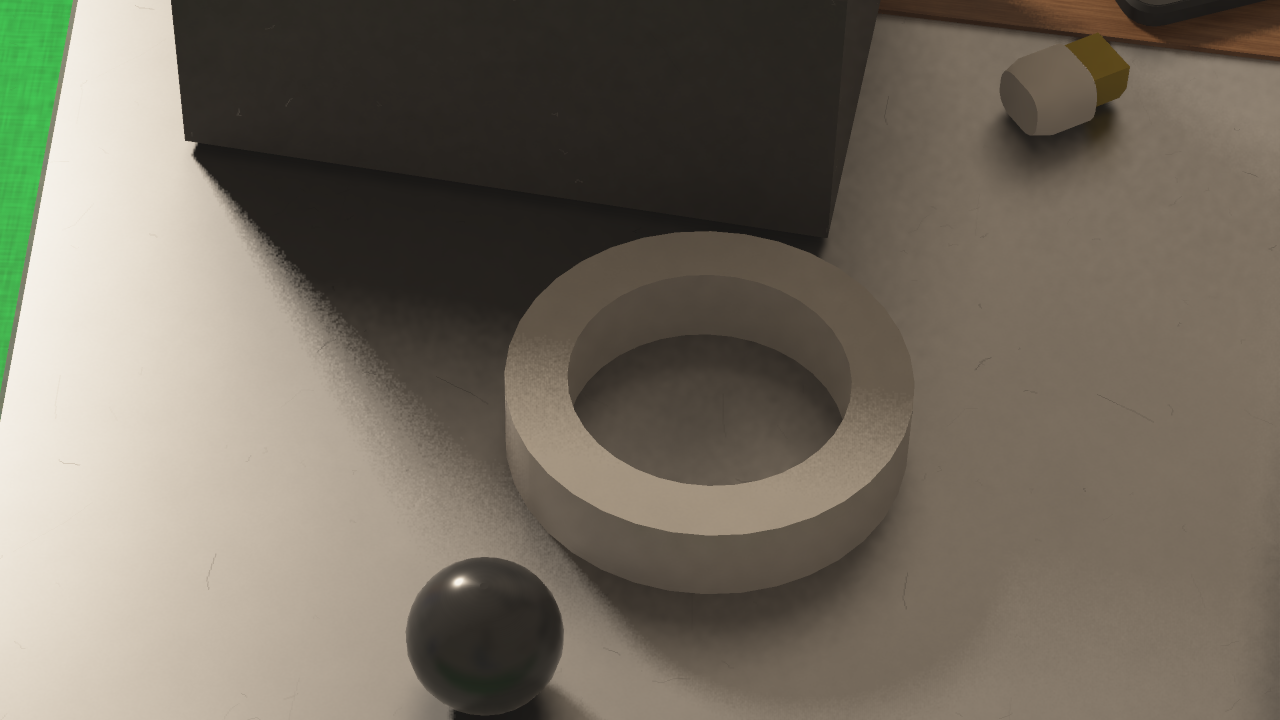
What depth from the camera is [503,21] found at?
0.995 metres

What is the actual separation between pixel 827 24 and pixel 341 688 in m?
0.221

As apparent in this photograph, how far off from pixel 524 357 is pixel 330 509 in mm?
66

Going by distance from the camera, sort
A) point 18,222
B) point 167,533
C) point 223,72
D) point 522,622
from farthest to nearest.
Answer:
point 18,222
point 223,72
point 167,533
point 522,622

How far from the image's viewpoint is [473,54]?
1.007 meters

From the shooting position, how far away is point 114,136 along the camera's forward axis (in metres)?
1.058

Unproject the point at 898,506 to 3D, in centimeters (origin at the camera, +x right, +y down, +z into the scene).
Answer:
(6.9, 3.9, 96.9)

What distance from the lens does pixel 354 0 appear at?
100.0cm

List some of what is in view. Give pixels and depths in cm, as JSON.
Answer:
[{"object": "plug", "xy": [1062, 85], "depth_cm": 105.4}]

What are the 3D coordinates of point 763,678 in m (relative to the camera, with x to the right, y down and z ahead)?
(0.032, 0.082, 0.929)

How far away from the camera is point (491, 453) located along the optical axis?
0.979m

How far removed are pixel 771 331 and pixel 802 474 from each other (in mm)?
69

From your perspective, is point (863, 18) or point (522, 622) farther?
point (863, 18)

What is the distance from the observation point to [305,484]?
970mm

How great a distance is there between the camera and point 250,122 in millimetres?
1043

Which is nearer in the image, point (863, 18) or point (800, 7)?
point (800, 7)

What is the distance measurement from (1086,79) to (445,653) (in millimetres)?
287

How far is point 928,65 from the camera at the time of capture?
1.086 meters
